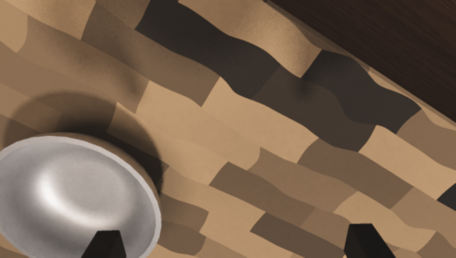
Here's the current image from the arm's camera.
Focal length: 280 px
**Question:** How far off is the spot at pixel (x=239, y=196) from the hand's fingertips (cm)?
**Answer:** 8.4 centimetres

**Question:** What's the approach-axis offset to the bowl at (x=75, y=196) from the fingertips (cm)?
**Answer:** 7.2 centimetres

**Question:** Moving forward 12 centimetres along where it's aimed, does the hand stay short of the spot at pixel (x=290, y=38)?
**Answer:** no

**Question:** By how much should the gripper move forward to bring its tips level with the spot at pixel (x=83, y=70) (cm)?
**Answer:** 7.8 centimetres

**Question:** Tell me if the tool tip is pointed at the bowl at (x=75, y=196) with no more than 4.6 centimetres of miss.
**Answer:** no

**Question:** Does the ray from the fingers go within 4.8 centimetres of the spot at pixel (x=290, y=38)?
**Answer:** no

